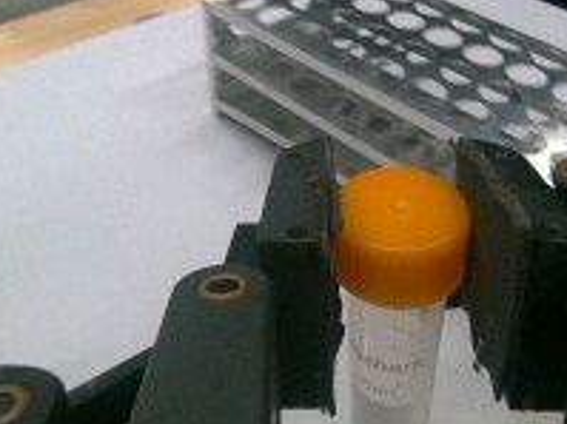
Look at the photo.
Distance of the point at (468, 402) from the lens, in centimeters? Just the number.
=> 23.5
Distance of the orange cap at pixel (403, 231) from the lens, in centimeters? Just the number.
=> 9.2
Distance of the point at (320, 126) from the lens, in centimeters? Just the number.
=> 29.9
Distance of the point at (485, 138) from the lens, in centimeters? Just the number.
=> 23.5
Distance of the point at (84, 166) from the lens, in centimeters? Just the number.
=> 33.5
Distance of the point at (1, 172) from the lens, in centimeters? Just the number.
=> 33.0
